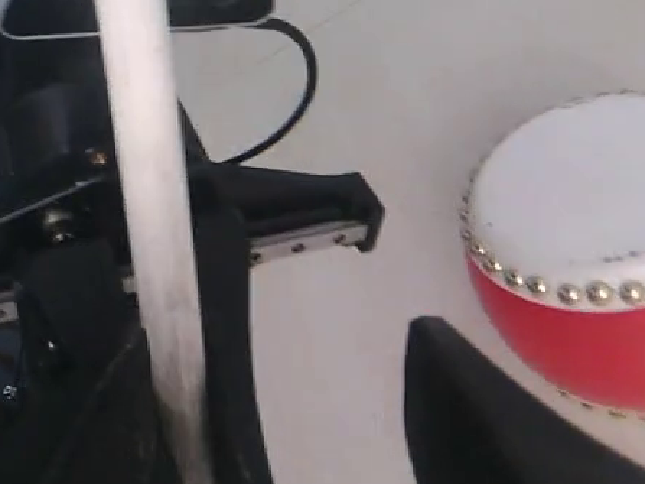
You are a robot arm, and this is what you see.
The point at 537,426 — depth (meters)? About 0.087 m.
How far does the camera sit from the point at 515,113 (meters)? About 0.532 m.
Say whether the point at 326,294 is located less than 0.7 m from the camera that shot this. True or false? True.
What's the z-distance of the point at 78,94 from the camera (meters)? About 0.204 m.
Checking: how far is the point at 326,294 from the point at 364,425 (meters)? About 0.108 m.
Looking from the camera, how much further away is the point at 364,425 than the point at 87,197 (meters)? About 0.241 m.
